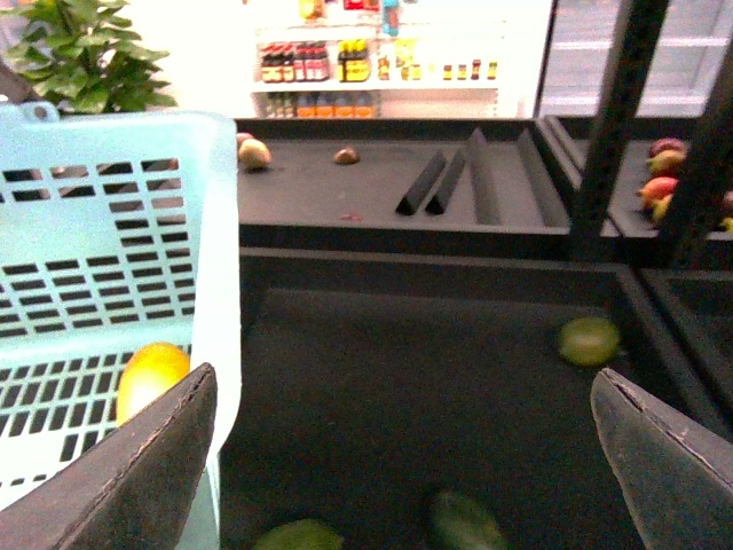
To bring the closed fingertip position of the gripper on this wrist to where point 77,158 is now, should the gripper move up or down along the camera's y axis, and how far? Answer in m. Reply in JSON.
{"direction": "up", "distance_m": 0.108}

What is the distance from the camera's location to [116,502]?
6.6 centimetres

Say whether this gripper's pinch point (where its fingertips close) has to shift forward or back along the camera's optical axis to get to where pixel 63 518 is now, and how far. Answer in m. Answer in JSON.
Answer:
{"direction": "back", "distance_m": 0.041}

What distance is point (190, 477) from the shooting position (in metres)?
0.09

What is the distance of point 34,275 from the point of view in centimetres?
36.0

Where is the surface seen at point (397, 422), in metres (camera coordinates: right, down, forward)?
(0.040, 0.180, 0.579)

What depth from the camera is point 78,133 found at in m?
0.31

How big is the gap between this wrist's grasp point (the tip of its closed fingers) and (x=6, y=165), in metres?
0.35

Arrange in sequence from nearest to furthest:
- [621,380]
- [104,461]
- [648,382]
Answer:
[104,461], [621,380], [648,382]

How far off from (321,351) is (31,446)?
398mm

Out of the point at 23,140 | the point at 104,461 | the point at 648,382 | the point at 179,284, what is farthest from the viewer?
the point at 648,382

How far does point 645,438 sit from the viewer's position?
0.08m

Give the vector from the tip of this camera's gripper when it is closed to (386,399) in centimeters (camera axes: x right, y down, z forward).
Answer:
(1.9, 13.7, 51.4)

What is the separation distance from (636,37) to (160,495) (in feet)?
2.37

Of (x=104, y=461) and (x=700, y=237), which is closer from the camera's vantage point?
(x=104, y=461)

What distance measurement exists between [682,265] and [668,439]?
0.84 meters

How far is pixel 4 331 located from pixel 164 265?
162 mm

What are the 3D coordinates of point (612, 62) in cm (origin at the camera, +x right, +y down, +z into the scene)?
(33.4, -29.7, 61.5)

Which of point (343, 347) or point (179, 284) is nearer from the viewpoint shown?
point (179, 284)

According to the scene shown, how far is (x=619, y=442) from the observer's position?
91mm

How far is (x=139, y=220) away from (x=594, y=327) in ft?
2.03

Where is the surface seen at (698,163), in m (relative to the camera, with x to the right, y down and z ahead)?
(0.495, -0.175, 0.675)

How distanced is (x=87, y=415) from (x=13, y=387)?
0.08 metres

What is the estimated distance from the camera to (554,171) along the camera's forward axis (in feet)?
3.87

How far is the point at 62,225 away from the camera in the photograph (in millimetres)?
342

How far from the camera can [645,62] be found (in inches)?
23.45

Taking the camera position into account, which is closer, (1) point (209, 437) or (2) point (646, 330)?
(1) point (209, 437)
